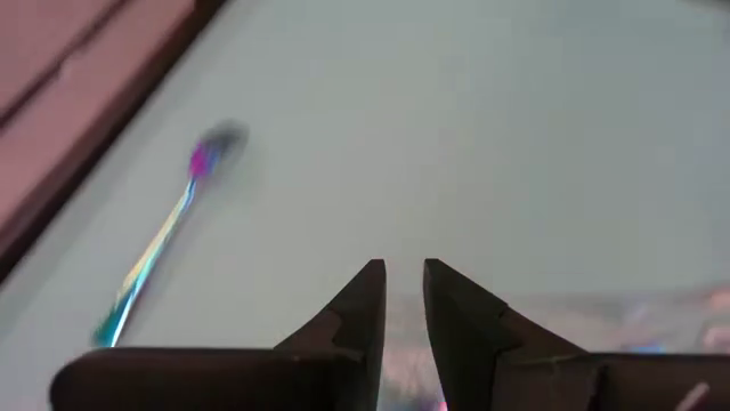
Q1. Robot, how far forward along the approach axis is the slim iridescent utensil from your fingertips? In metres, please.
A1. About 0.223m.

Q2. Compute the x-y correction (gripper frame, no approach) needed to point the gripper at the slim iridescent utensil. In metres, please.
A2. Left 0.136m; up 0.005m.

